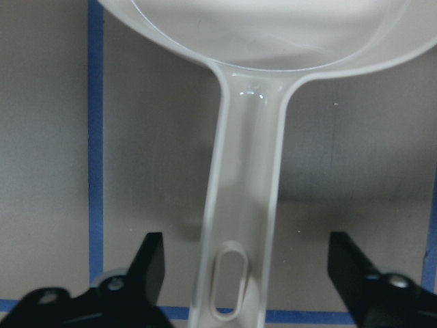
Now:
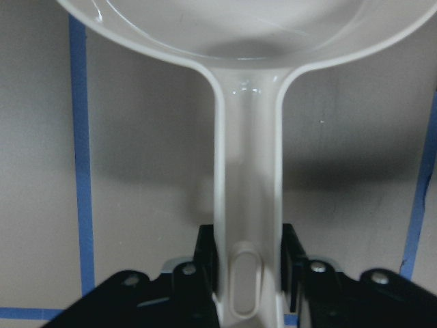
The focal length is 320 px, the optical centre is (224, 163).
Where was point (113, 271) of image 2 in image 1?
[123, 261]
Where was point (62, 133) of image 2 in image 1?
[76, 115]
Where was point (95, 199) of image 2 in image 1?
[107, 183]
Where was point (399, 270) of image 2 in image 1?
[422, 263]
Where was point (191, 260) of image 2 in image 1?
on the gripper
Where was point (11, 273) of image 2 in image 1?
[17, 262]
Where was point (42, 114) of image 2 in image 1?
[58, 96]
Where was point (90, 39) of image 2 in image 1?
[108, 22]
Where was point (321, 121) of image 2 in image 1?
[337, 103]
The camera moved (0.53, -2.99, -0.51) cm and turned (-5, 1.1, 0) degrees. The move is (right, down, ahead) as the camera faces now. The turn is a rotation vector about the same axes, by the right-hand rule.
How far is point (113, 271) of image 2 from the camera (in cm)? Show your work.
Same point in image 1: (123, 261)
Lens distortion: small
Without the rotation = (123, 261) rotated by (5, -1.1, 0) degrees = (119, 232)
Disparity in y = 232 - 271 = -39 px
Pixels from centre = 232 - 163 = 69 px
Depth = (focal length × move down - pixels from centre × move ahead) / disparity = (320 × (-2.99) - 69 × (-0.51)) / (-39) = (-956.8 - (-35.19)) / (-39) = -921.61 / (-39) = 23.6 cm
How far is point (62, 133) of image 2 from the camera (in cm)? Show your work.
Same point in image 1: (76, 115)
Lens distortion: small
Without the rotation = (76, 115) rotated by (5, -1.1, 0) degrees = (66, 85)
Disparity in y = 85 - 133 = -48 px
Pixels from centre = 85 - 163 = -78 px
Depth = (focal length × move down - pixels from centre × move ahead) / disparity = (320 × (-2.99) - (-78) × (-0.51)) / (-48) = (-956.8 - 39.78) / (-48) = -996.58 / (-48) = 20.8 cm
